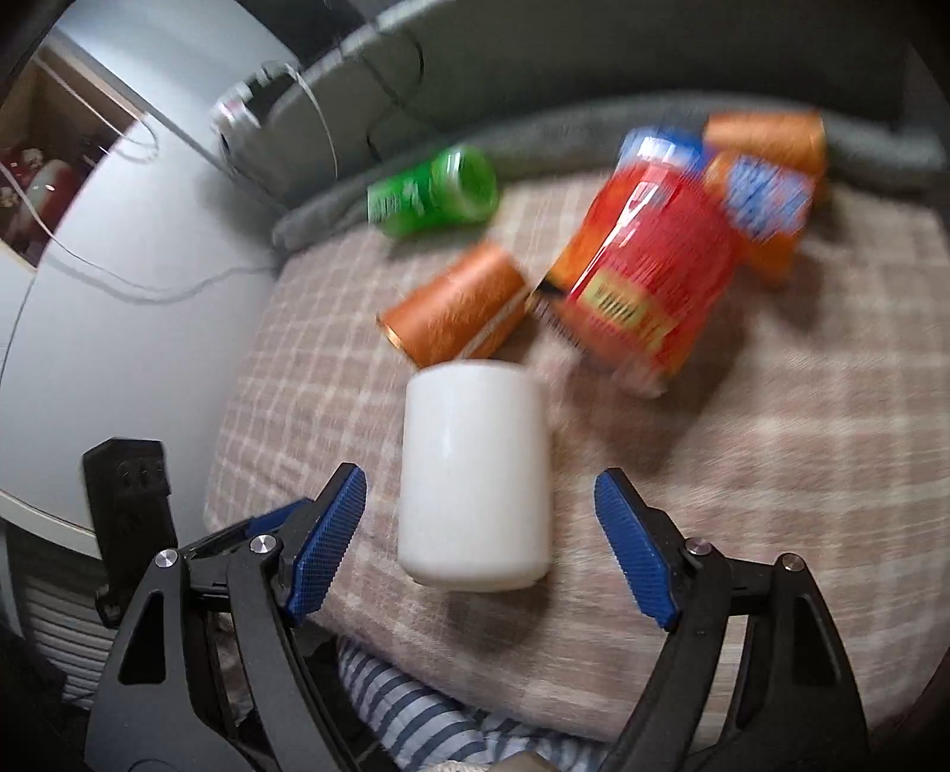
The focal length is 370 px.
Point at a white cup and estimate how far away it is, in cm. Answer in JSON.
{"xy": [476, 449], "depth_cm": 14.6}
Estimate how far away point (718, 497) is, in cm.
13.9
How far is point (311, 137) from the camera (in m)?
0.35
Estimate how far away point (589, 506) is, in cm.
17.1
